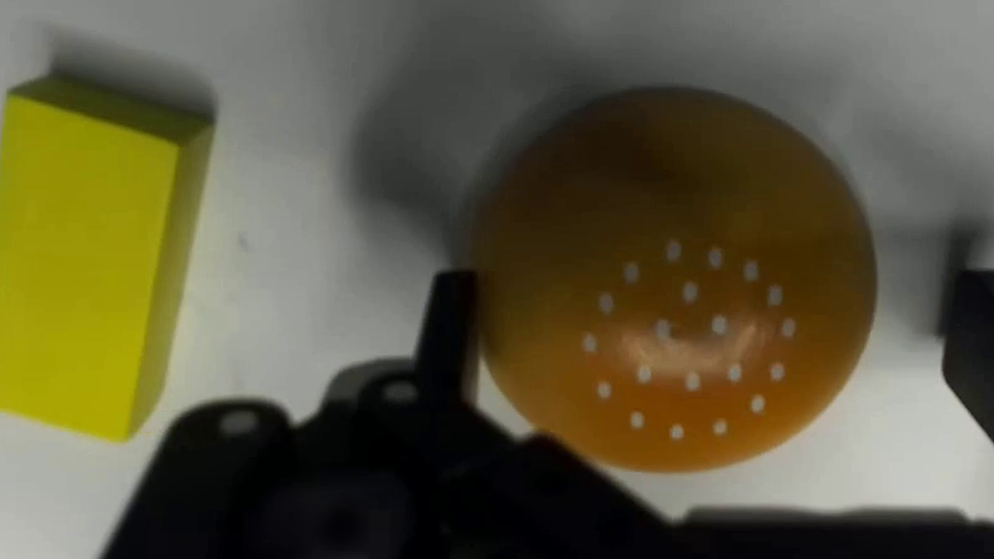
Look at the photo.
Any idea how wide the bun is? 6.4 cm.
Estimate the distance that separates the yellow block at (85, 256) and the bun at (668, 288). 9.3 cm.
